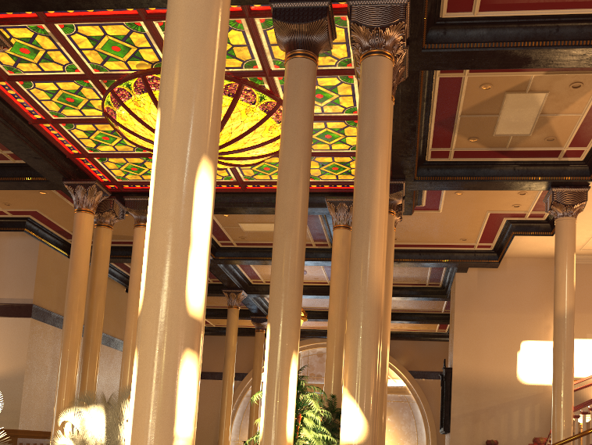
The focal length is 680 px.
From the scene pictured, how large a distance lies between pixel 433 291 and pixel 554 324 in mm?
8923

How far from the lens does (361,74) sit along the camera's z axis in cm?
776

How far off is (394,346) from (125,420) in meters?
17.8

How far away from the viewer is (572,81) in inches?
376

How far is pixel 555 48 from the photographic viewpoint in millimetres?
8360

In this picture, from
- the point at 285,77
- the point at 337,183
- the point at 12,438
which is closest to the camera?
the point at 285,77

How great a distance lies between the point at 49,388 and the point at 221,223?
622 centimetres

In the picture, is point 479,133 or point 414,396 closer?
point 479,133

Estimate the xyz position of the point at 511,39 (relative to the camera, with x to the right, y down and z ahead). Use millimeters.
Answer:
(2488, -2078, 8429)

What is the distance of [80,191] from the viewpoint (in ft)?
43.0

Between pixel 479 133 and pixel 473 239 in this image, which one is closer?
pixel 479 133

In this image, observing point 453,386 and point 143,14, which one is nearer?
point 143,14

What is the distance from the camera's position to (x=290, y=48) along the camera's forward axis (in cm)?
792

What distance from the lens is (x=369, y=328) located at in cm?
675

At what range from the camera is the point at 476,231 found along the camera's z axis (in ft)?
50.6

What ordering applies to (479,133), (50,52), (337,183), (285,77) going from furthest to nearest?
(337,183) > (479,133) > (50,52) > (285,77)

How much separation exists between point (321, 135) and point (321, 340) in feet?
59.7

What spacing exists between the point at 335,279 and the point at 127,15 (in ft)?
19.4

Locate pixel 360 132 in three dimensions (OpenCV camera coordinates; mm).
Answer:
(669, -919, 7500)

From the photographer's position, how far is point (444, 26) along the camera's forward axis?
855 cm

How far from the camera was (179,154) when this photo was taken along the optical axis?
3.78 meters

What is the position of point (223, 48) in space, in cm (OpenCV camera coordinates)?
(-41, -94, 412)

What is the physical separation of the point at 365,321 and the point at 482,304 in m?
11.3
